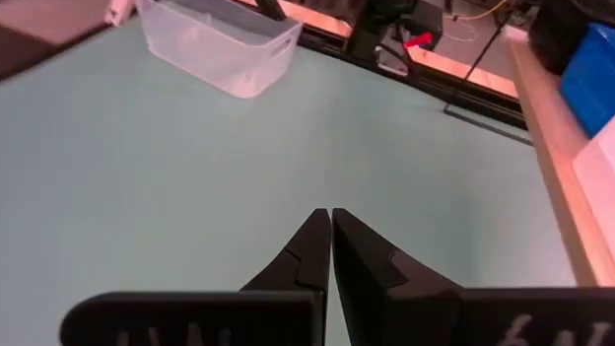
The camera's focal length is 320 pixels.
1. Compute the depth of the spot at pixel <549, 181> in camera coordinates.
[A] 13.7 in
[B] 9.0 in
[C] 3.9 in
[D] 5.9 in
B
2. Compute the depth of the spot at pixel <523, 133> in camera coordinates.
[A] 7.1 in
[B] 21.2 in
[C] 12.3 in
B
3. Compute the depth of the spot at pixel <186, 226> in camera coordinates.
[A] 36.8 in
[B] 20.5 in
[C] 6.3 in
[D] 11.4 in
D
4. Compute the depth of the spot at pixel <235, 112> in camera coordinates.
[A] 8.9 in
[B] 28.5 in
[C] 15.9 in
C
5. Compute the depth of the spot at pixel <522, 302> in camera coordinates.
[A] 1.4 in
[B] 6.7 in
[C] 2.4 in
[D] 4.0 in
A
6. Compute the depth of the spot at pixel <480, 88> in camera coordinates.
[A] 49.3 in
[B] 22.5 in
B
